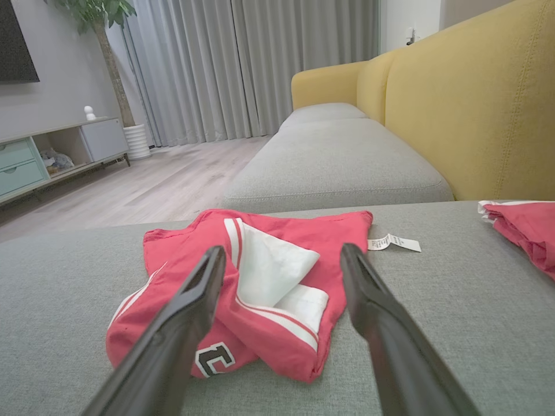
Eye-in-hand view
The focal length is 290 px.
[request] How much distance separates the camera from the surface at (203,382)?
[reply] 0.193m.
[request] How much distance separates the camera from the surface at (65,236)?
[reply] 0.505m.
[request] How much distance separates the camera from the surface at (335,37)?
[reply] 3.314m.
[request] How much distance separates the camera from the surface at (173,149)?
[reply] 3.635m.
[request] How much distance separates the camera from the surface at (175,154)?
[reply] 3.323m.
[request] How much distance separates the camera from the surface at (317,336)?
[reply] 0.201m.
